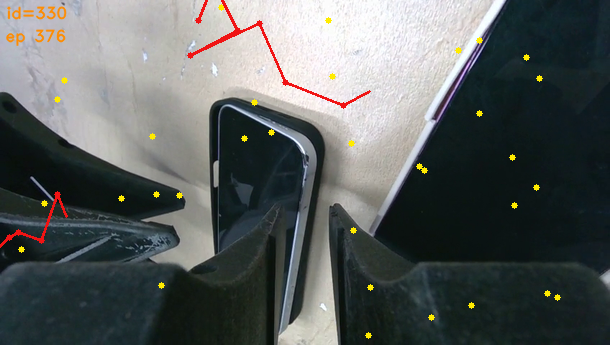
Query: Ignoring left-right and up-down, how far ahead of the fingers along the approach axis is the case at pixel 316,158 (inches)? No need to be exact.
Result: 1 inch in the pointing direction.
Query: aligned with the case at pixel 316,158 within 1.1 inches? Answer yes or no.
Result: yes
